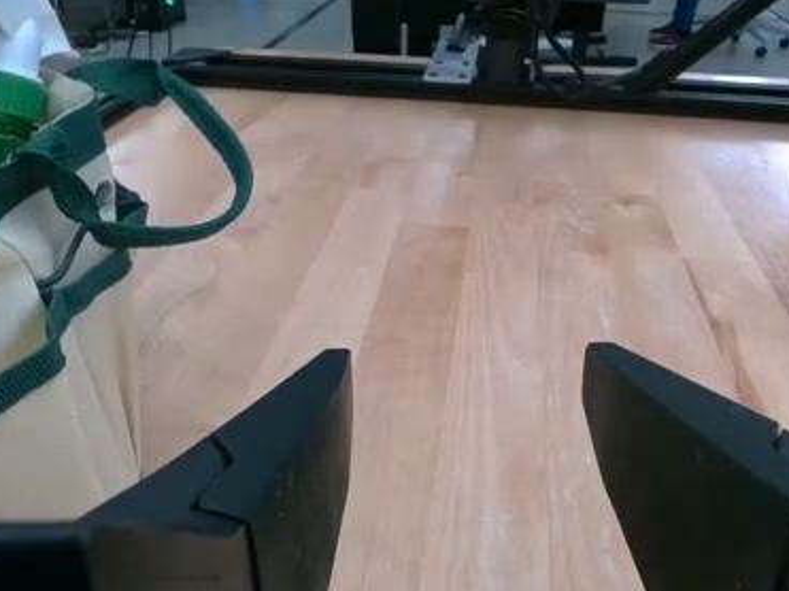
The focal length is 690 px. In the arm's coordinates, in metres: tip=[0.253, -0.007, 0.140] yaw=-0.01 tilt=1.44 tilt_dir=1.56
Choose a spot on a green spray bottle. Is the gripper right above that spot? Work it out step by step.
Green spray bottle: pixel (3, 109)
Spot straight below the gripper: below the image
Offset right in the image ≈ -0.171 m
Offset up in the image ≈ 0.182 m
Image right, in the arm's axes = (cos(yaw), sin(yaw)) = (cos(-0.01), sin(-0.01)) = (1.000, -0.010)
Image up, in the arm's axes = (-sin(yaw), cos(yaw)) = (0.010, 1.000)
Move = offset right × image right + offset up × image up = -0.171 × (1.000, -0.010) + 0.182 × (0.010, 1.000) = (-0.169, 0.184) m
New position = tip + move = (0.253, -0.007) + (-0.169, 0.184) = (0.084, 0.177) m
Length of the move = √((-0.169)² + 0.184²) = 0.250 m
Lined up (within 0.02 m)? 0.250 ≥ 0.02, so no
